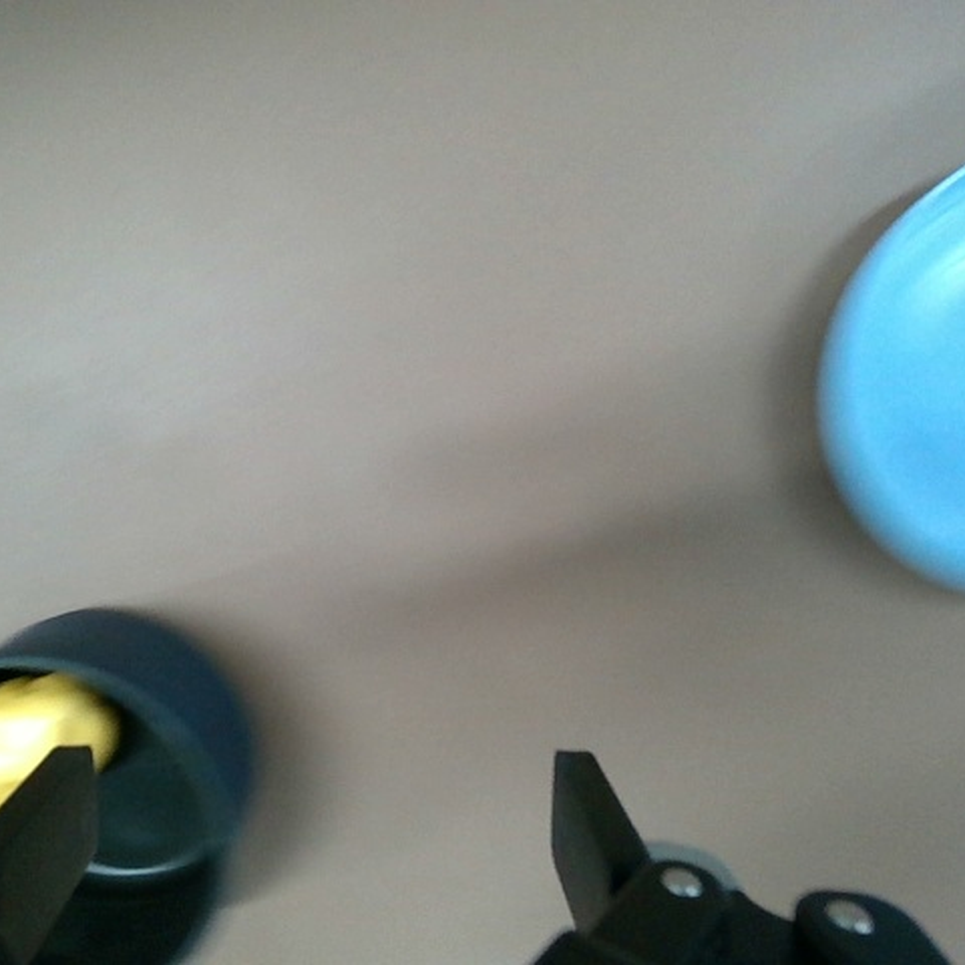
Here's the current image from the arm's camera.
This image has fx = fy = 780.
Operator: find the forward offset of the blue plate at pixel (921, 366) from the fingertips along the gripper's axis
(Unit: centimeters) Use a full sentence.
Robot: The approach depth from the fingertips to the blue plate at pixel (921, 366) is about 19.5 cm.
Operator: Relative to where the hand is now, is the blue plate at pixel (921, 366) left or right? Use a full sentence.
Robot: To center on the blue plate at pixel (921, 366), the arm must translate right.
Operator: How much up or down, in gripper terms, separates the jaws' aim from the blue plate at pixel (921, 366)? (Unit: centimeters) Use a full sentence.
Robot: For the arm to point straight at the blue plate at pixel (921, 366), its up/down shift in the gripper's own frame is 9.1 cm up.
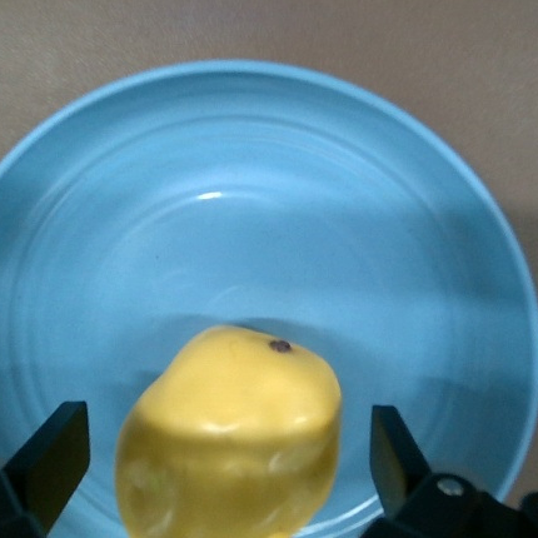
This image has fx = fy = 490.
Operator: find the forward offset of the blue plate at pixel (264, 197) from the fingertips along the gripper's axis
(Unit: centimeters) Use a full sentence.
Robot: The approach depth from the fingertips to the blue plate at pixel (264, 197) is about 1.3 cm.
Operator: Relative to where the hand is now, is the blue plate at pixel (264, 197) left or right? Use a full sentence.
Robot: To center on the blue plate at pixel (264, 197), the arm must translate right.
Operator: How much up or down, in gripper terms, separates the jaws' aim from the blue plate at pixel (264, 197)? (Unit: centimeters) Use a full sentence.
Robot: For the arm to point straight at the blue plate at pixel (264, 197), its up/down shift in the gripper's own frame is 7.3 cm up.
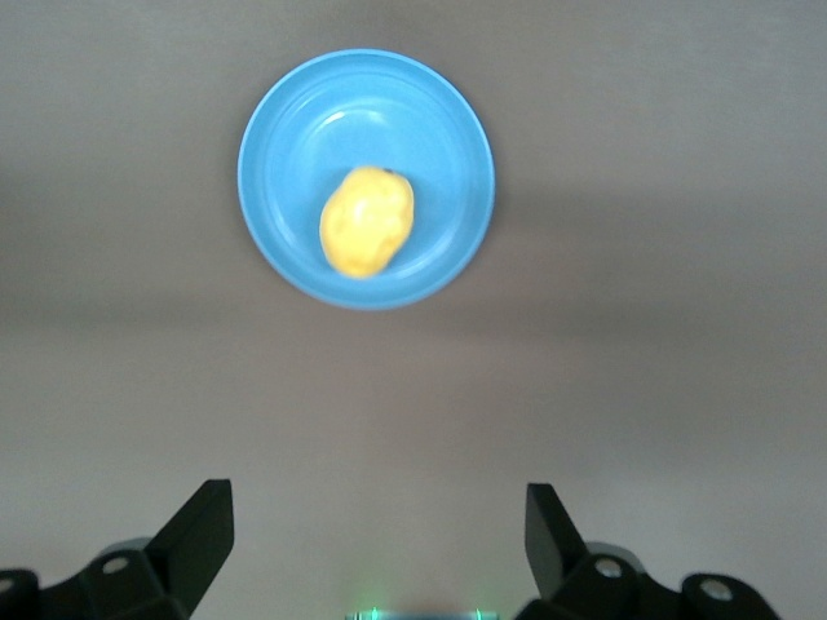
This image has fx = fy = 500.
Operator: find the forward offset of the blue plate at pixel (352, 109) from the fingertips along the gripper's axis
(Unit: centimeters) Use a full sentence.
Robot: The approach depth from the fingertips to the blue plate at pixel (352, 109) is about 24.4 cm.
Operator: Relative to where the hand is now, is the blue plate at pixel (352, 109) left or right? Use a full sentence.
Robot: To center on the blue plate at pixel (352, 109), the arm must translate left.
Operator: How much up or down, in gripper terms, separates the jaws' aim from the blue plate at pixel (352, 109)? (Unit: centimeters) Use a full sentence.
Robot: For the arm to point straight at the blue plate at pixel (352, 109), its up/down shift in the gripper's own frame is 18.9 cm up.
